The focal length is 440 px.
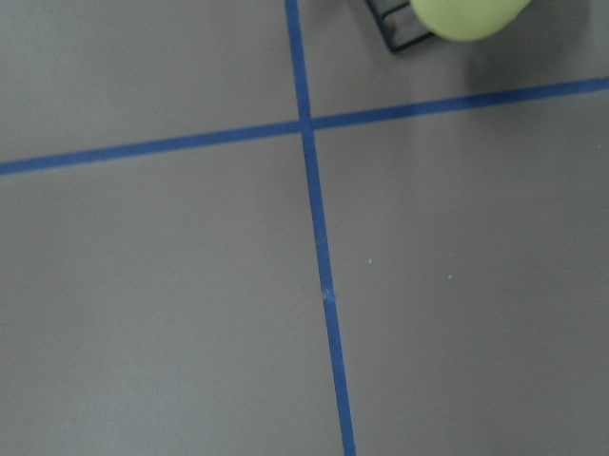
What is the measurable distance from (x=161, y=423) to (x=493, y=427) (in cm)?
28.5

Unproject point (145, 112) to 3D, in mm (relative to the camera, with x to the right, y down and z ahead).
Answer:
(-135, -100, 373)

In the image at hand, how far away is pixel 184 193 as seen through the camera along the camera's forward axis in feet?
1.229

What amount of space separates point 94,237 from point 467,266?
12.48 inches

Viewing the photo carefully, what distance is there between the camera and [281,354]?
0.378 meters

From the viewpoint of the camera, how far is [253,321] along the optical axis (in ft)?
1.239

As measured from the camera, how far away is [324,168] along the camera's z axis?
371mm

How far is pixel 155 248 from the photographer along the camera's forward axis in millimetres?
377

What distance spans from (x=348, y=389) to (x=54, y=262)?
0.900ft

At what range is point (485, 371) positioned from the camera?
37.4cm

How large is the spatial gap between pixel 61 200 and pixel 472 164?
34.8cm

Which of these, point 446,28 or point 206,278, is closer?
point 446,28

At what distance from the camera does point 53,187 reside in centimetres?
37.7

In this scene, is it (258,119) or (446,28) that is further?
(258,119)

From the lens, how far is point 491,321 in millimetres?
373

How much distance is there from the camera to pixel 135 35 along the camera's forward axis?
0.370 meters

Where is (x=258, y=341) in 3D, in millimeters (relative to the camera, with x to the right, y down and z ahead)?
(-40, 95, 378)

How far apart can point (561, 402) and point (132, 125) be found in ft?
1.419

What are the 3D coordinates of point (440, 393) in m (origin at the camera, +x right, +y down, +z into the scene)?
(0.115, 0.139, 0.376)

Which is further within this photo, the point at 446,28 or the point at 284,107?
the point at 284,107

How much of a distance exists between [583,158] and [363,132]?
0.603 ft
